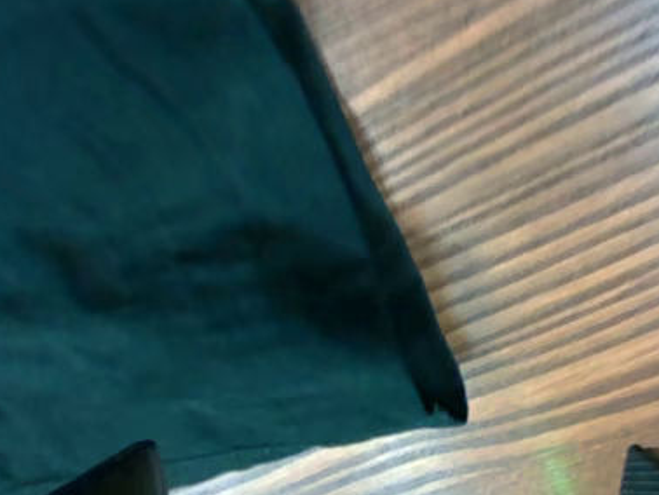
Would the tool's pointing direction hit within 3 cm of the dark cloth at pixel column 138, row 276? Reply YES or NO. NO
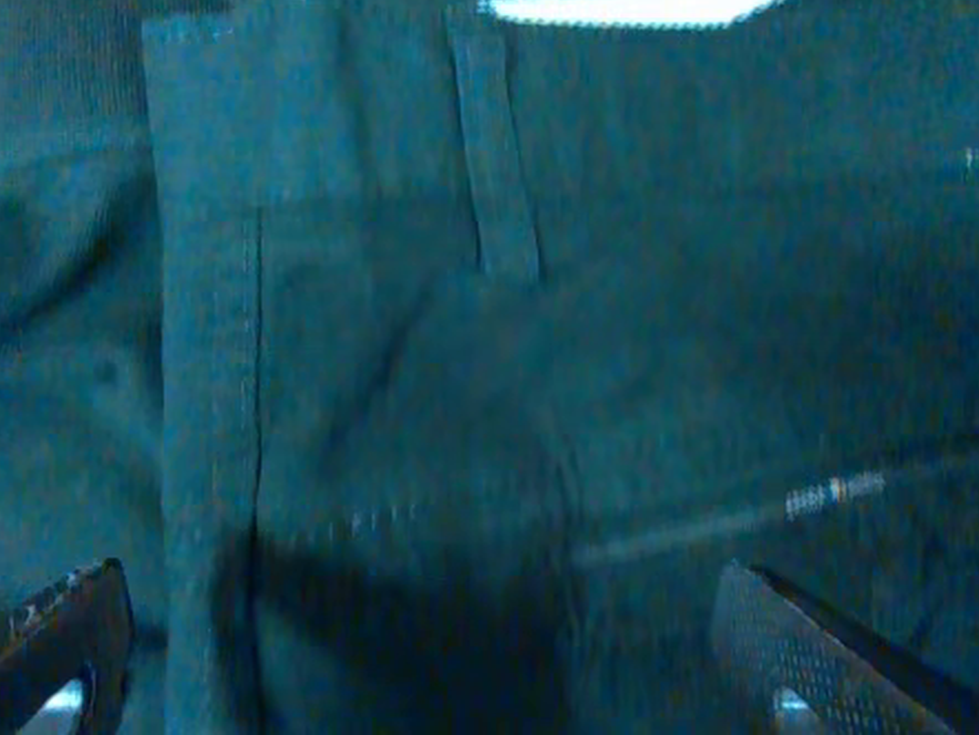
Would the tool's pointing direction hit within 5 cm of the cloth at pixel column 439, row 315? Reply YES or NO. YES
